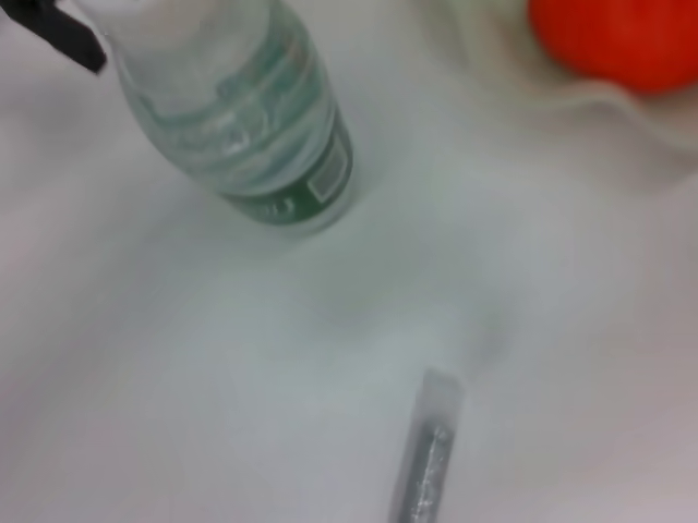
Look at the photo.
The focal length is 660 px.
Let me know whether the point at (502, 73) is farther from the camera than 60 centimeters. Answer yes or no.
no
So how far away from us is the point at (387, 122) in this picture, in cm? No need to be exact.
30 centimeters
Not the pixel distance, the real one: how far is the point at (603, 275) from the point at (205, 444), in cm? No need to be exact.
19 centimeters
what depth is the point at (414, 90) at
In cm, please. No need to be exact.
31 centimeters
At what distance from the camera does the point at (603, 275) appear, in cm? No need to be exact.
28 centimeters
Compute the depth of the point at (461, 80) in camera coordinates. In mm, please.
303 millimeters
